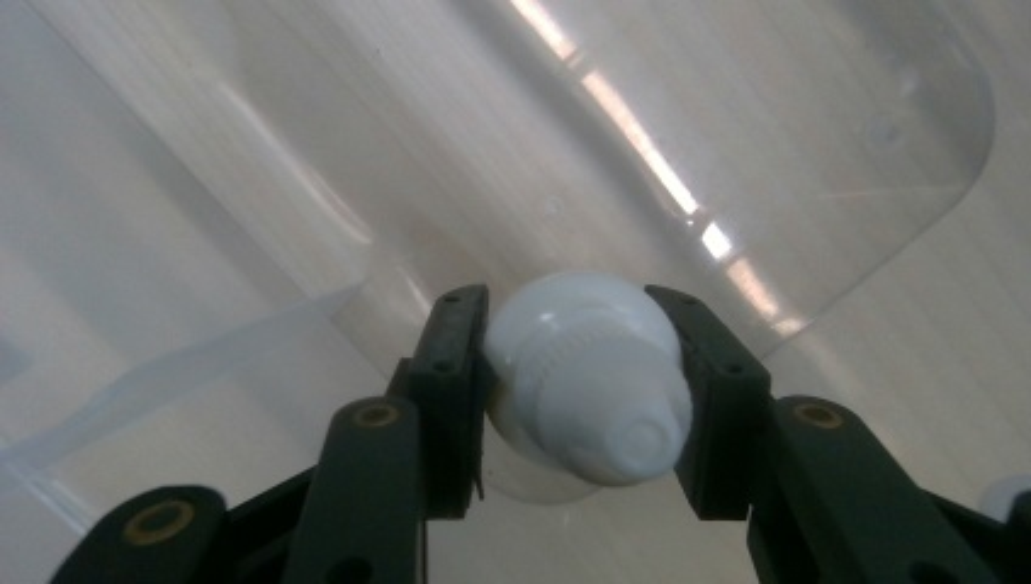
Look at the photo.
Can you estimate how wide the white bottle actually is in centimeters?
2.7
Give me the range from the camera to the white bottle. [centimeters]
6.6
